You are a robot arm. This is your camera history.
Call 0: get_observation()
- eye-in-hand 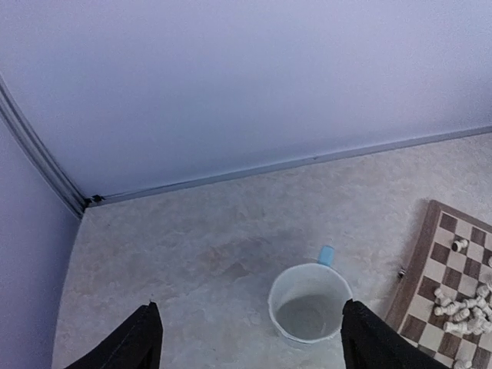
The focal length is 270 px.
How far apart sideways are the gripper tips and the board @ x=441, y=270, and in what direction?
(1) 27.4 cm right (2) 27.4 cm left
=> 1
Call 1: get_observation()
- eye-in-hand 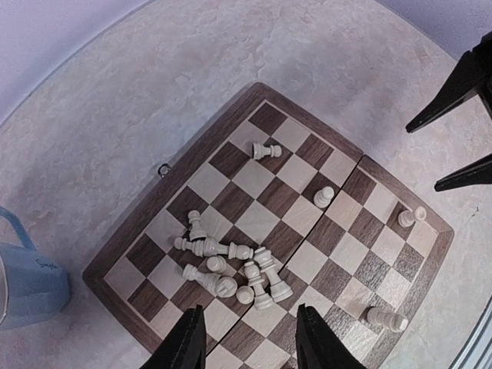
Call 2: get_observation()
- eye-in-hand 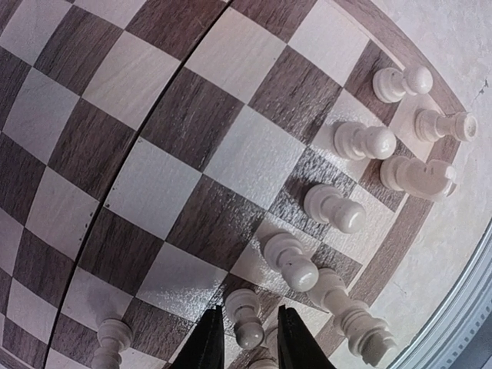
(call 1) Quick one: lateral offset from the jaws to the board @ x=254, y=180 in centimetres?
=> 0.7 cm right
